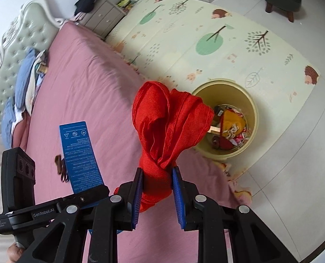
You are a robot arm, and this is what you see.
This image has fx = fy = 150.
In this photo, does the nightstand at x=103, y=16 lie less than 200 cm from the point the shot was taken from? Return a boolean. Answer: True
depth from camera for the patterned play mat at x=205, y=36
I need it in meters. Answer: ~0.769 m.
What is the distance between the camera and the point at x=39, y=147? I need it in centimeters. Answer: ~74.4 cm.
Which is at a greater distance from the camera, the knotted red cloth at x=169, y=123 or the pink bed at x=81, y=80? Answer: The pink bed.
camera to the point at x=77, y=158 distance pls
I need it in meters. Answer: ~0.164 m.
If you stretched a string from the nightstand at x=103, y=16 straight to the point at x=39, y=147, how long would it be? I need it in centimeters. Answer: ~140.4 cm.
